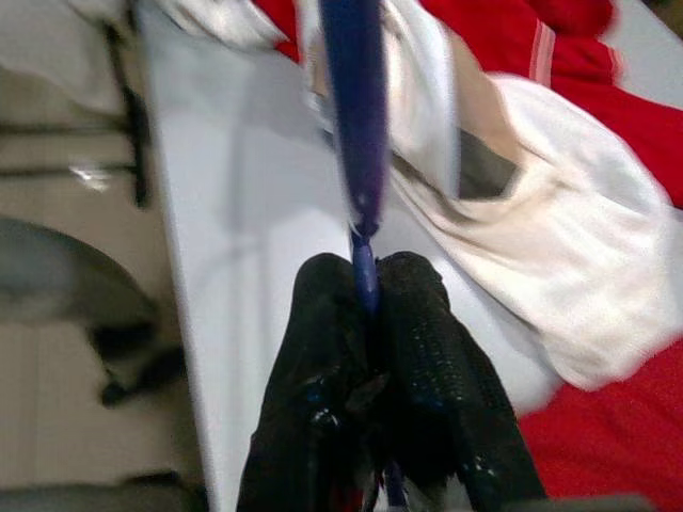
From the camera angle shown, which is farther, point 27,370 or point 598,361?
point 27,370

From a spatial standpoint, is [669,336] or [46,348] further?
[46,348]

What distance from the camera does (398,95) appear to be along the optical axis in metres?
0.269

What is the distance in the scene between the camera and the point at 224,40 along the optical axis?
35.9cm

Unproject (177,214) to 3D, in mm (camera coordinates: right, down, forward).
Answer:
(-100, -23, 264)

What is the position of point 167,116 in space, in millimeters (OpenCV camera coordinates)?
(-122, -95, 302)

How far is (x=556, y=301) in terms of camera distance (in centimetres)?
28.4

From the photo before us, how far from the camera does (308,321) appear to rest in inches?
2.77

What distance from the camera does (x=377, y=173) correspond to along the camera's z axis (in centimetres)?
6.8

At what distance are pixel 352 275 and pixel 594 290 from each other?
272mm

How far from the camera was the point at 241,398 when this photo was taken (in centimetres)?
21.7

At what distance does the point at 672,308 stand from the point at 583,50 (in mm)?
248

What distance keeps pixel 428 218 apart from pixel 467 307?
0.069 meters

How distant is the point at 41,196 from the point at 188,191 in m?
0.828

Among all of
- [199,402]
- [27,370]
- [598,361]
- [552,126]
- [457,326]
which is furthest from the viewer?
[27,370]

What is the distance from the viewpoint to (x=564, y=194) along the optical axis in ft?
1.051

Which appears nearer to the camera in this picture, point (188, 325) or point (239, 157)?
point (188, 325)

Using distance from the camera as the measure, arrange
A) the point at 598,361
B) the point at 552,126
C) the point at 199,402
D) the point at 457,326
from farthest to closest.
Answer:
the point at 552,126 > the point at 598,361 > the point at 199,402 > the point at 457,326

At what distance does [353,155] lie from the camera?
0.221 feet

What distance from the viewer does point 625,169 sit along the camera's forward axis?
336 millimetres

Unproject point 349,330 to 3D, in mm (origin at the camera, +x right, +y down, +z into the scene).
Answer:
(1, 12, 69)

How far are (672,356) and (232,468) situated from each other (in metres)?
0.304

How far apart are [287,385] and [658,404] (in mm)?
316
